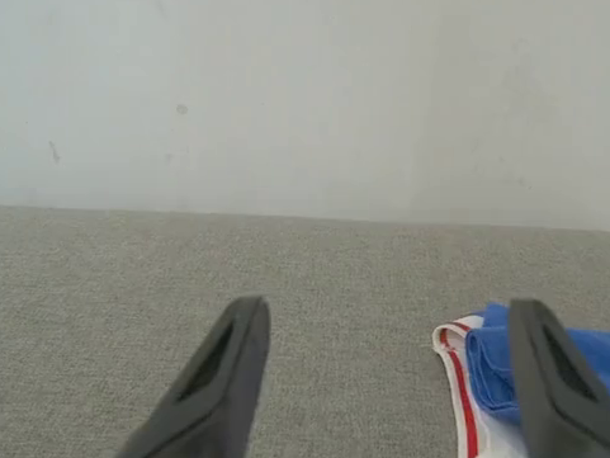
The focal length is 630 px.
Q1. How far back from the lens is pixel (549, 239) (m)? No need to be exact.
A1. Close to 0.45 m.

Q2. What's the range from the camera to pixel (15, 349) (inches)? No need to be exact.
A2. Maybe 13 in.

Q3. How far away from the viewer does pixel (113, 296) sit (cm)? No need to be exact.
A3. Estimated at 36 cm.

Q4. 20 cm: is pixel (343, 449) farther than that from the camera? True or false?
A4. true

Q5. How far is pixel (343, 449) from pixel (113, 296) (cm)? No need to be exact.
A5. Around 17 cm, point to point.

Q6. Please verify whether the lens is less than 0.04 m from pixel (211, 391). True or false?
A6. false

